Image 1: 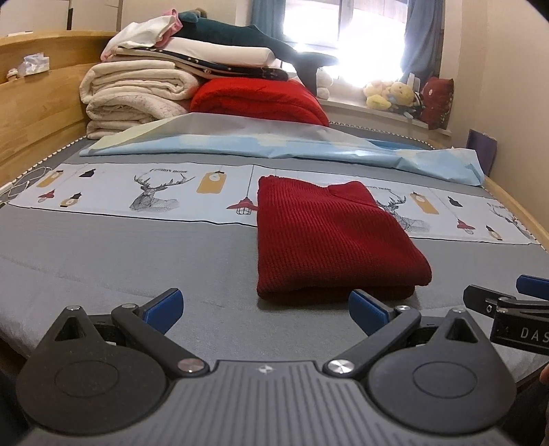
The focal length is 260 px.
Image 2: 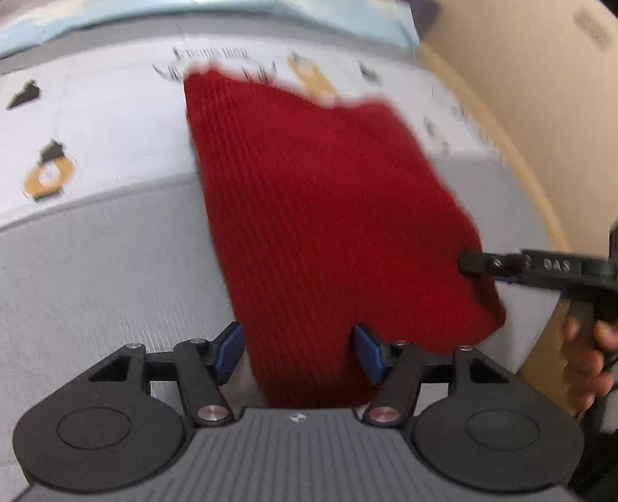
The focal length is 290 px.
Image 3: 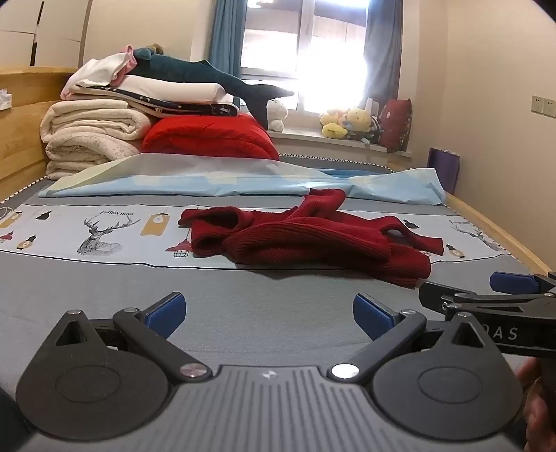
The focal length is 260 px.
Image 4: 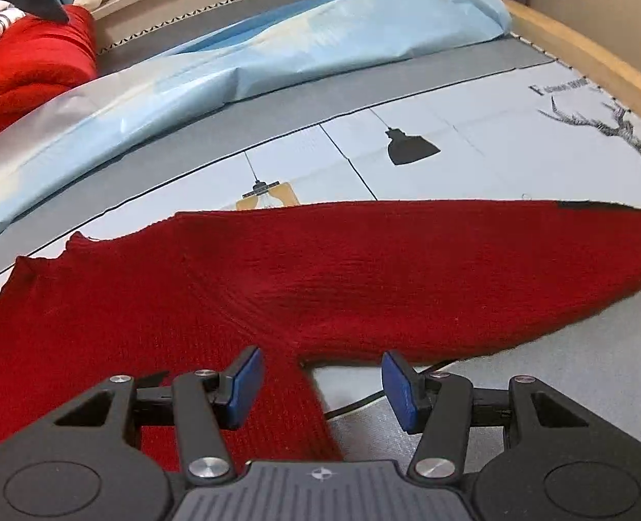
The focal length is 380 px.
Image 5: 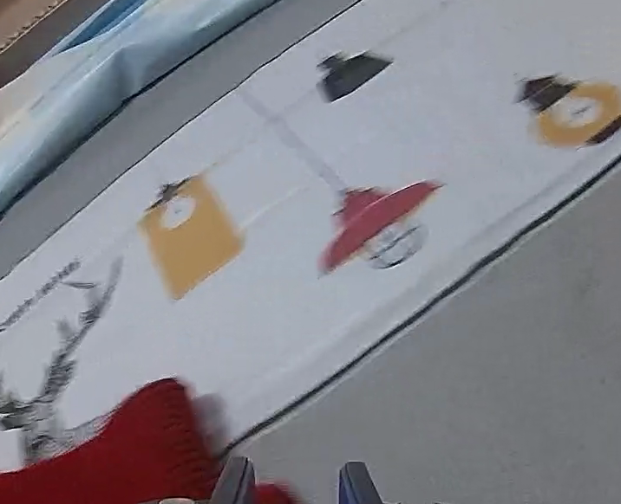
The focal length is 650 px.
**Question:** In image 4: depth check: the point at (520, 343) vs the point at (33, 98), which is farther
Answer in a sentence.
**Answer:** Of the point at (520, 343) and the point at (33, 98), the more distant from the viewpoint is the point at (33, 98).

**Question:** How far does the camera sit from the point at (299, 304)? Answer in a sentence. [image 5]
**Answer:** From where the picture was taken, the point at (299, 304) is about 0.365 m away.

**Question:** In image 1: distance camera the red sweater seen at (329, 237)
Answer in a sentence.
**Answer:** From the lens, the red sweater seen at (329, 237) is about 0.363 m away.

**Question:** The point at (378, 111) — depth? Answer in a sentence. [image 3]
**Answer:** The z-distance from the camera to the point at (378, 111) is 1.876 m.

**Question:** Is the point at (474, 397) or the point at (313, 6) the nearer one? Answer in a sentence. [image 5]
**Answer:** Comparing the point at (474, 397) and the point at (313, 6), the smaller distance from the camera belongs to the point at (474, 397).

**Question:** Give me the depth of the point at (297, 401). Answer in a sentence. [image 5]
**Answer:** From the look of it, the point at (297, 401) is 0.323 m from the camera.

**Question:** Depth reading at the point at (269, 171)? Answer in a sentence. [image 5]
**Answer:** The distance between the lens and the point at (269, 171) is 0.462 m.

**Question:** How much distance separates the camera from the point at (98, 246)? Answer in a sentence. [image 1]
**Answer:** The point at (98, 246) sits 0.430 m from the camera.

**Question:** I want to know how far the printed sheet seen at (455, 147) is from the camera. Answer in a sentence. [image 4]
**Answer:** The picture puts the printed sheet seen at (455, 147) at a depth of 0.405 m.

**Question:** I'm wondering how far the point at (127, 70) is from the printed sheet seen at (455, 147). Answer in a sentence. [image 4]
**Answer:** The printed sheet seen at (455, 147) and the point at (127, 70) sit about 0.596 m from each other.

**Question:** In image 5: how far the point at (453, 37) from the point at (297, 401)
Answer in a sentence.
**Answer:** The distance separating the point at (453, 37) and the point at (297, 401) is roughly 0.301 m.

